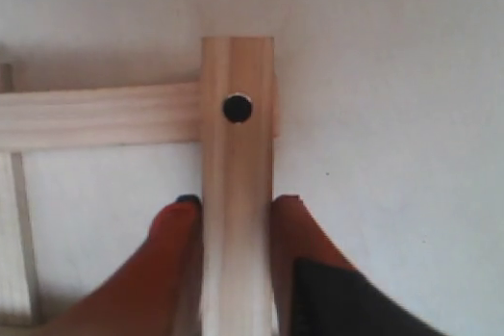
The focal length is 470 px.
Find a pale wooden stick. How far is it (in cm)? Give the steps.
Pixel: (237, 64)
Edge pixels: (203, 196), (270, 196)
Span in pixels = 270 - 203 = 67 px
Physical span ~ 1.5 cm
Depth = focal length * physical span / span in pixels = 470 * 1.5 / 67 = 10.5 cm
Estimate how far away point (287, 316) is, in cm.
6.8
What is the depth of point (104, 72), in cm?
14.0
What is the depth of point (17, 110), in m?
0.125
